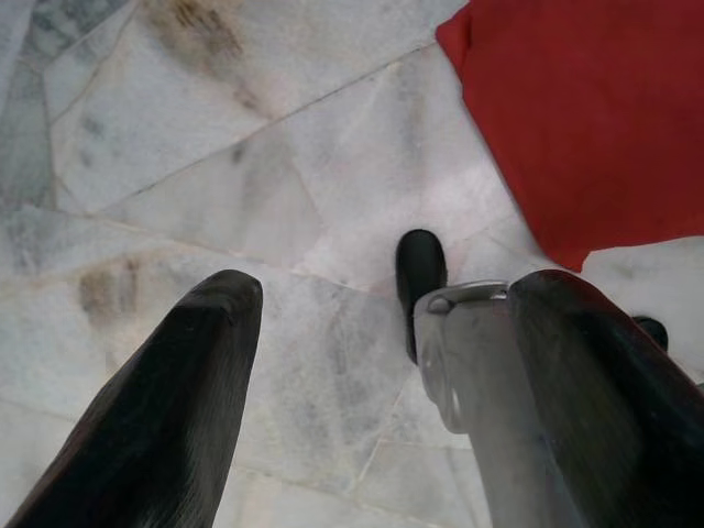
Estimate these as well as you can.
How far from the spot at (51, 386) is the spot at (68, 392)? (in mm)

30 mm

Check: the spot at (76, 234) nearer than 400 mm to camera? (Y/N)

N

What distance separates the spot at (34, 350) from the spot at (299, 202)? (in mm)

476 mm

